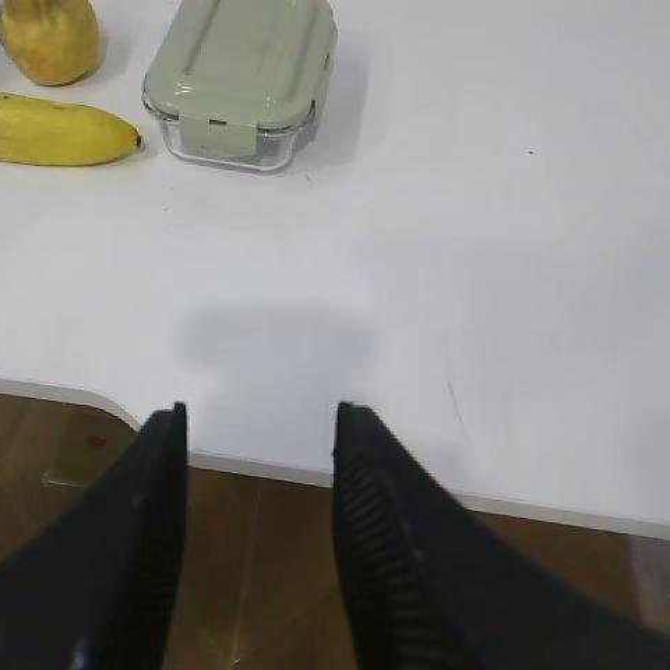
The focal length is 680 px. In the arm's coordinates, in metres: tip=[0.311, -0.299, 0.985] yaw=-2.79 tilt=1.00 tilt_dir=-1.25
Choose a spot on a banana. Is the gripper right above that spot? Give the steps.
Banana: at (3, 126)
Spot straight below the gripper: (227, 624)
Error right in the image: about -0.138 m
Error up in the image: about 0.277 m
Image right, in the arm's axes = (cos(yaw), sin(yaw)) = (cos(-2.79), sin(-2.79)) = (-0.939, -0.344)
Image up, in the arm's axes = (-sin(yaw), cos(yaw)) = (0.344, -0.939)
Move = error right * image right + error up * image up = -0.138 * (-0.939, -0.344) + 0.277 * (0.344, -0.939) = (0.225, -0.213) m
Goal = tip + move = (0.311, -0.299) + (0.225, -0.213) = (0.536, -0.512) m
Distance to move = sqrt(0.225^2 + (-0.213)^2) = 0.310 m
Lined up (within 0.02 m)? 0.310 >= 0.02, so no
